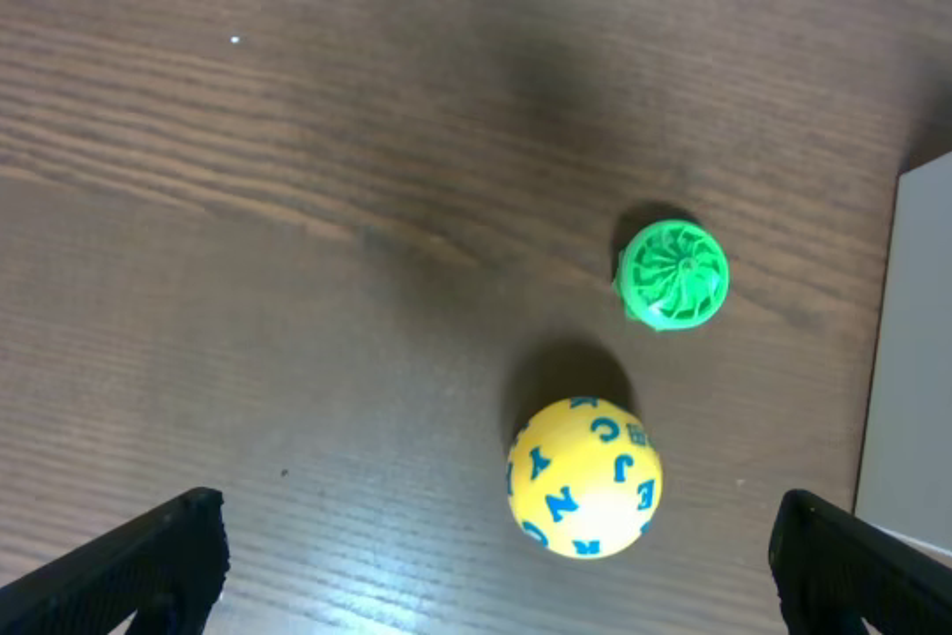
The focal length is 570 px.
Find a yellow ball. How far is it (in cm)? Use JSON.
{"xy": [582, 466], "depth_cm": 21.9}
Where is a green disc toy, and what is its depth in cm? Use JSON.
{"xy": [672, 276], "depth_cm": 26.5}
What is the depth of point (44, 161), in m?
0.283
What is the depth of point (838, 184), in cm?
30.7
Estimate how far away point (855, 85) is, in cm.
31.4
